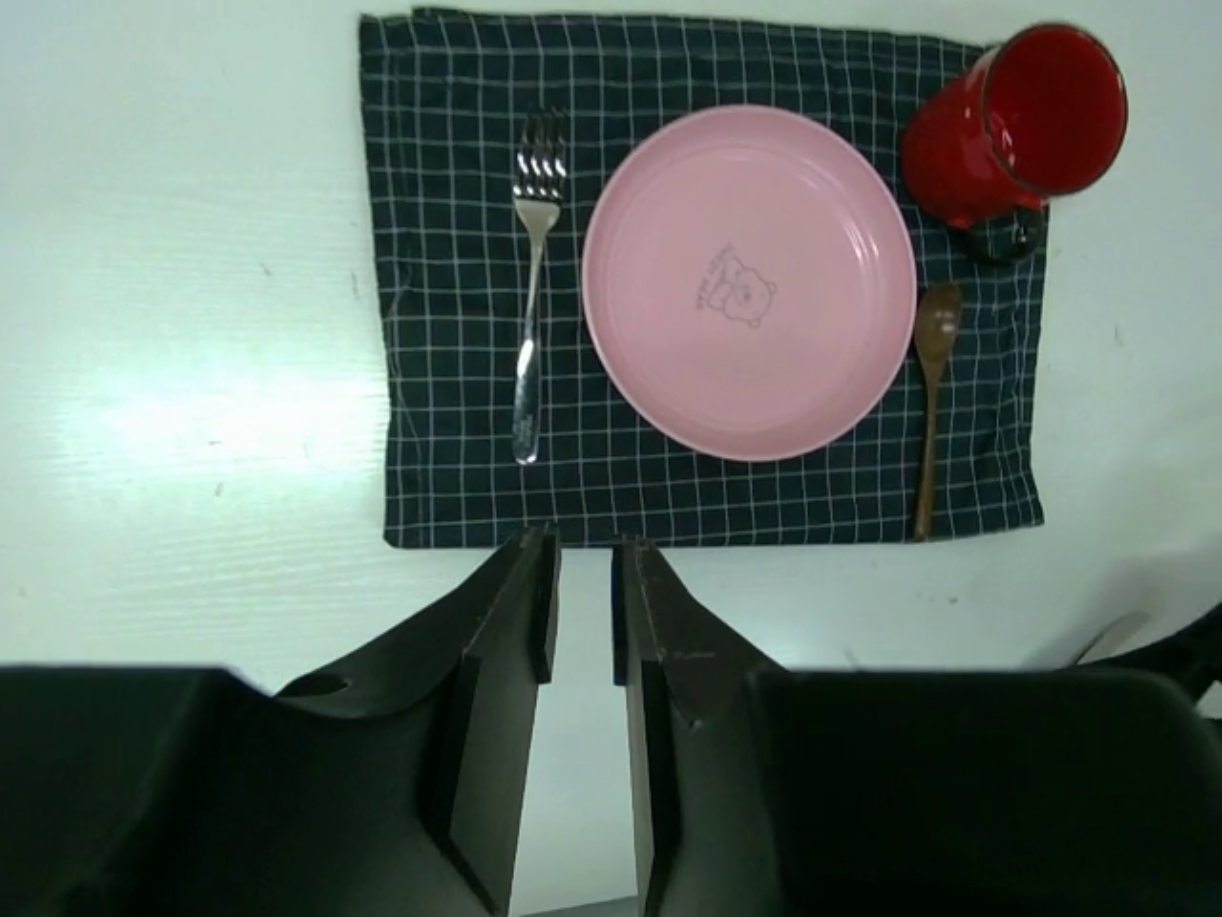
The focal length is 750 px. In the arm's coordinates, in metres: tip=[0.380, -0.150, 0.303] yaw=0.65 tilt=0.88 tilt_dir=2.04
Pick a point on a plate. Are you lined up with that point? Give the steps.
Plate: at (749, 272)
Where the gripper would land if lowered vertically: (495, 482)
Error right in the picture ~ 0.149 m
Error up in the picture ~ 0.124 m
Picture right, in the arm's axes = (cos(yaw), sin(yaw)) = (cos(0.65), sin(0.65)) = (0.796, 0.605)
Picture up, in the arm's axes = (-sin(yaw), cos(yaw)) = (-0.605, 0.796)
Move = error right * picture right + error up * picture up = 0.149 * (0.796, 0.605) + 0.124 * (-0.605, 0.796) = (0.044, 0.189) m
Target = tip + move = (0.380, -0.150) + (0.044, 0.189) = (0.424, 0.039) m
Distance to move = sqrt(0.044**2 + 0.189**2) = 0.194 m
Lined up (within 0.02 m)? 0.194 >= 0.02, so no
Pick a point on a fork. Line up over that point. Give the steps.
Fork: at (541, 151)
Where the gripper would land if lowered vertically: (495, 482)
Error right in the picture ~ 0.025 m
Error up in the picture ~ 0.186 m
Picture right, in the arm's axes = (cos(yaw), sin(yaw)) = (cos(0.65), sin(0.65)) = (0.796, 0.605)
Picture up, in the arm's axes = (-sin(yaw), cos(yaw)) = (-0.605, 0.796)
Move = error right * picture right + error up * picture up = 0.025 * (0.796, 0.605) + 0.186 * (-0.605, 0.796) = (-0.093, 0.163) m
Target = tip + move = (0.380, -0.150) + (-0.093, 0.163) = (0.287, 0.013) m
Distance to move = sqrt((-0.093)**2 + 0.163**2) = 0.188 m
Already lined up (within 0.02 m)? 0.188 >= 0.02, so no
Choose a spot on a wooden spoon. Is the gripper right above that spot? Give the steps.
Wooden spoon: at (940, 310)
Where the gripper would land if lowered vertically: (495, 482)
Error right in the picture ~ 0.267 m
Error up in the picture ~ 0.106 m
Picture right, in the arm's axes = (cos(yaw), sin(yaw)) = (cos(0.65), sin(0.65)) = (0.796, 0.605)
Picture up, in the arm's axes = (-sin(yaw), cos(yaw)) = (-0.605, 0.796)
Move = error right * picture right + error up * picture up = 0.267 * (0.796, 0.605) + 0.106 * (-0.605, 0.796) = (0.148, 0.246) m
Target = tip + move = (0.380, -0.150) + (0.148, 0.246) = (0.528, 0.096) m
Distance to move = sqrt(0.148**2 + 0.246**2) = 0.287 m
Lined up (within 0.02 m)? 0.287 >= 0.02, so no
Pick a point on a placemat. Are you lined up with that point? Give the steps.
Placemat: at (451, 81)
Where the gripper would land if lowered vertically: (495, 482)
Error right in the picture ~ -0.025 m
Error up in the picture ~ 0.220 m
Picture right, in the arm's axes = (cos(yaw), sin(yaw)) = (cos(0.65), sin(0.65)) = (0.796, 0.605)
Picture up, in the arm's axes = (-sin(yaw), cos(yaw)) = (-0.605, 0.796)
Move = error right * picture right + error up * picture up = -0.025 * (0.796, 0.605) + 0.220 * (-0.605, 0.796) = (-0.153, 0.160) m
Target = tip + move = (0.380, -0.150) + (-0.153, 0.160) = (0.227, 0.010) m
Distance to move = sqrt((-0.153)**2 + 0.160**2) = 0.221 m
Lined up (within 0.02 m)? 0.221 >= 0.02, so no
